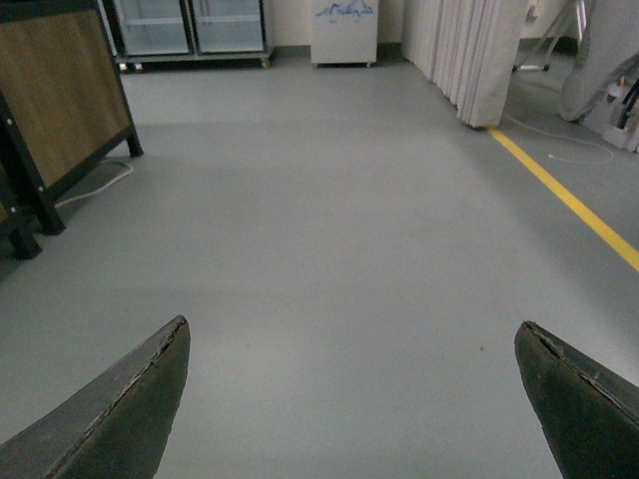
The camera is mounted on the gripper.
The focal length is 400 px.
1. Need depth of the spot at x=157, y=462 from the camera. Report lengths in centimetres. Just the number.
8.4
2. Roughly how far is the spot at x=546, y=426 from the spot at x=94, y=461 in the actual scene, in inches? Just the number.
3.6
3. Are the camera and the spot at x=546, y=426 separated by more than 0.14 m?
no
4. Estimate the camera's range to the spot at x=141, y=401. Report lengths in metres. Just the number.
0.076
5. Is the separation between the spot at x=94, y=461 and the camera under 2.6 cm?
no
